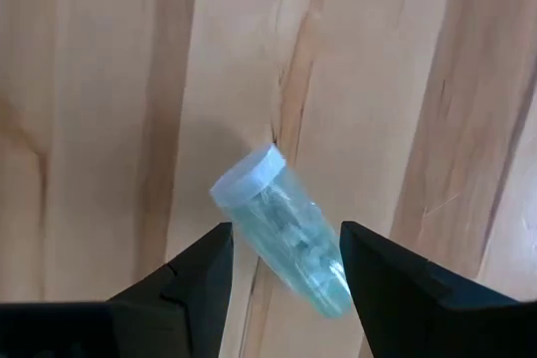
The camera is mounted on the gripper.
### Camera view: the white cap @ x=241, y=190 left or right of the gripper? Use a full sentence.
The lateral correction needed for the white cap @ x=241, y=190 is to the left.

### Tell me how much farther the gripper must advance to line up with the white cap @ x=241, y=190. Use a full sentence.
Moving straight along its axis, the tool tip reaches the level of the white cap @ x=241, y=190 after 0.7 centimeters.

